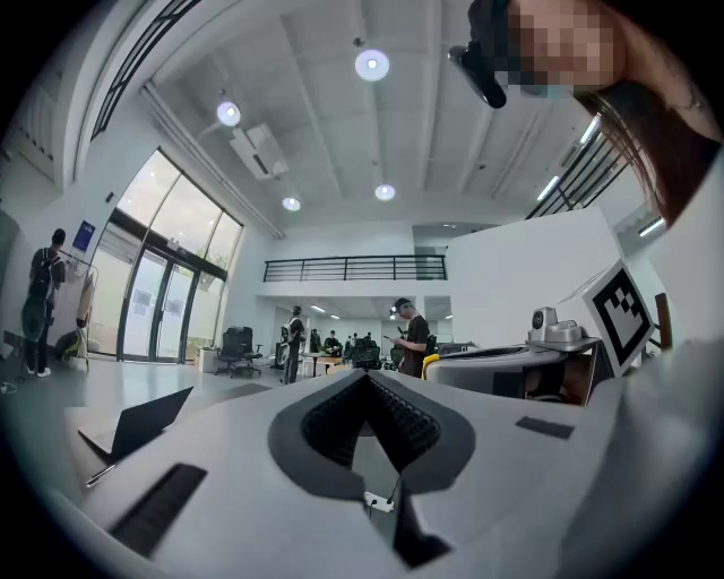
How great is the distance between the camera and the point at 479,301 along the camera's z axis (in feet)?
9.873

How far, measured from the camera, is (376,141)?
318.0 centimetres

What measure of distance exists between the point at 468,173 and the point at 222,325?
24.212 feet

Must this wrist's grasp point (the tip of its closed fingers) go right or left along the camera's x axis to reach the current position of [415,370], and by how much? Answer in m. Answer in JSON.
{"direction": "right", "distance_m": 0.492}

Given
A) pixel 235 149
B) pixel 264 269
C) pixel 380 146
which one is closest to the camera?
pixel 235 149

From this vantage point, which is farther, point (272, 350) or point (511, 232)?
point (272, 350)

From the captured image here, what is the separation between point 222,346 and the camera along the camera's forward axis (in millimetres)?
3105

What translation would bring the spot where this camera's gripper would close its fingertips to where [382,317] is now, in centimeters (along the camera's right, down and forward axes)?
(63.8, 93.8, 551.7)

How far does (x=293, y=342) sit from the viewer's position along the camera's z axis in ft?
10.288

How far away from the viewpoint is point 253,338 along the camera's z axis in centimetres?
435.6

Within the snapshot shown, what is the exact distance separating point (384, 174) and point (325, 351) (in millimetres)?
4917

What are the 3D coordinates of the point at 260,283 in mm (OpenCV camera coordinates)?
(-3155, -134, 4779)

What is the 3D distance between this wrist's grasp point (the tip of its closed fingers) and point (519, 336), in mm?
3134

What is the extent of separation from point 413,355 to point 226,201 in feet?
16.975

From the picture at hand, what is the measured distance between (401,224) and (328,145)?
2941 mm

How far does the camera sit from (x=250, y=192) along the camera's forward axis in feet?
12.402

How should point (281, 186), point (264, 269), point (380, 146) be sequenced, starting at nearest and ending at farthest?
point (380, 146), point (281, 186), point (264, 269)

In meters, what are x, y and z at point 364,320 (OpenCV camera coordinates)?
(0.041, 1.095, 5.582)

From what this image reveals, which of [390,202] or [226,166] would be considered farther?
[390,202]

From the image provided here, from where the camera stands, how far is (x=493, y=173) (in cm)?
349.1

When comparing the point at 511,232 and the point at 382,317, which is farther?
the point at 382,317

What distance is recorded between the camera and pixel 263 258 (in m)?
4.867

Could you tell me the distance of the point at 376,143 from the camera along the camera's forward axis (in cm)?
321.2

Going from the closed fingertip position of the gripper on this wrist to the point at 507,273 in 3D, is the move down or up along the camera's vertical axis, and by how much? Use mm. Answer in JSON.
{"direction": "up", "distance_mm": 295}

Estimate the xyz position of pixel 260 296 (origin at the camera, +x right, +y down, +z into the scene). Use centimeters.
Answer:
(-312.1, 28.1, 472.5)

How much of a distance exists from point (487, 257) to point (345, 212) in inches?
163.22

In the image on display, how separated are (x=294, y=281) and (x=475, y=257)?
4613 millimetres
